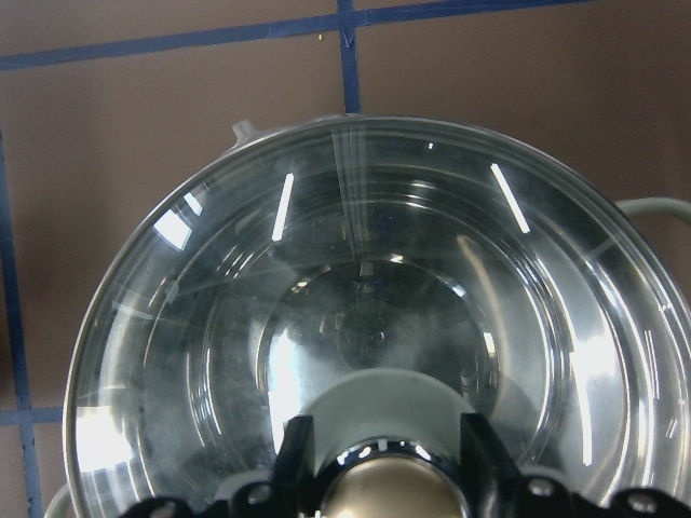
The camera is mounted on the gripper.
Q1. If you measured from the camera, would point [353, 200] or point [194, 59] be closer?
A1. Of point [194, 59] and point [353, 200], the one nearer the lens is point [353, 200].

Q2. am i right that point [292, 312] is further from camera than point [274, 172]
Return a boolean.
A2. true

Q3. Distance of point [591, 30] from the lens (metres)?
A3. The range from the camera to point [591, 30] is 0.307 metres.

Q4. i need the depth for point [235, 78]
Answer in metres.
A4. From where the picture was taken, point [235, 78] is about 0.320 metres away.

Q5. Please verify whether the lens is less than 0.2 metres from point [423, 114]. Return a boolean.
A5. false

